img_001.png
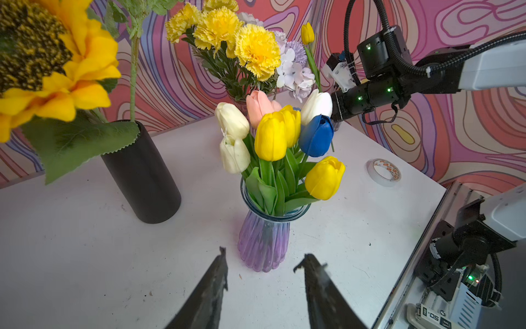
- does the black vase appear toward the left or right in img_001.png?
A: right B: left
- B
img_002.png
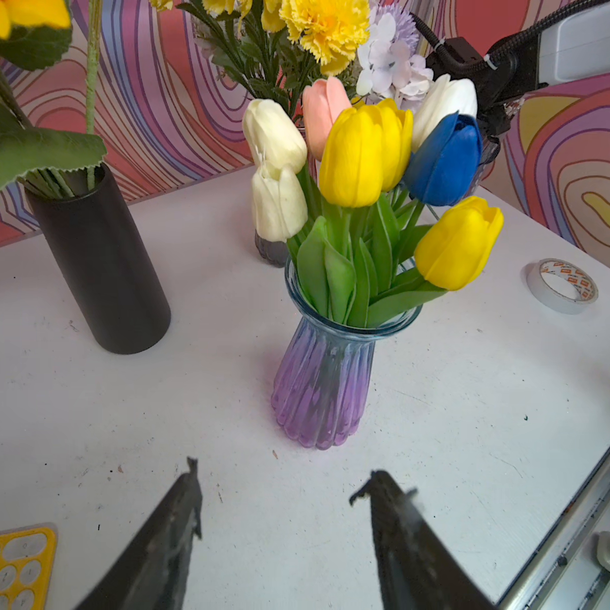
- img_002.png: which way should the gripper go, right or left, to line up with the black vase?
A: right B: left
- B
